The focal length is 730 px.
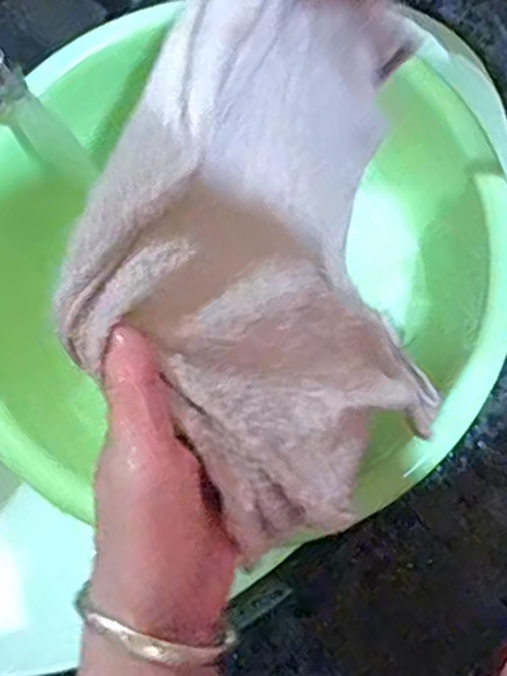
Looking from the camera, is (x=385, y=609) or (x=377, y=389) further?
(x=385, y=609)

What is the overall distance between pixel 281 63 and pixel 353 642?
28.2 centimetres

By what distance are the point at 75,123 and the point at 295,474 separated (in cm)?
28.2

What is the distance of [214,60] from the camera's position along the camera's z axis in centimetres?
27.3

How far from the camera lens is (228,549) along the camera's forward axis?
0.289 metres

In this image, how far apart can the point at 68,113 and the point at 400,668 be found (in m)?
0.364

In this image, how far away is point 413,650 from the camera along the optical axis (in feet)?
1.239

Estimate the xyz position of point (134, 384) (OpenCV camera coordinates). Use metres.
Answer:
(-0.040, 0.016, 0.247)

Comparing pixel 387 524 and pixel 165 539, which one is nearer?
pixel 165 539

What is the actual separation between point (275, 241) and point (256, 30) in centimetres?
8.4

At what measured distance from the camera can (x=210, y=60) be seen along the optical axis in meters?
0.273

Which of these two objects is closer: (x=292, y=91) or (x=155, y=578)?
(x=155, y=578)

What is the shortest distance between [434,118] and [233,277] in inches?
9.09

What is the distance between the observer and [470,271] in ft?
1.509

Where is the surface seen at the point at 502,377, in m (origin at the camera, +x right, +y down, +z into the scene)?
(0.142, 0.023, 0.411)

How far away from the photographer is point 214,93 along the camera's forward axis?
274 mm

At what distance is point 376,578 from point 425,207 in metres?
0.251

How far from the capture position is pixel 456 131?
0.446m

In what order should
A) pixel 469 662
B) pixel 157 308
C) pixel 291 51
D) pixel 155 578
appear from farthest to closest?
pixel 469 662 > pixel 291 51 > pixel 157 308 > pixel 155 578

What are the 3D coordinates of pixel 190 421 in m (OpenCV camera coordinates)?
(-0.022, 0.029, 0.260)

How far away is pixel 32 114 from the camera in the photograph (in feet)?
1.345

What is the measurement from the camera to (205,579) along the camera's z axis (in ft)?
0.853

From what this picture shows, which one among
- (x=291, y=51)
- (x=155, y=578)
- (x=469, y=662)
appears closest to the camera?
(x=155, y=578)
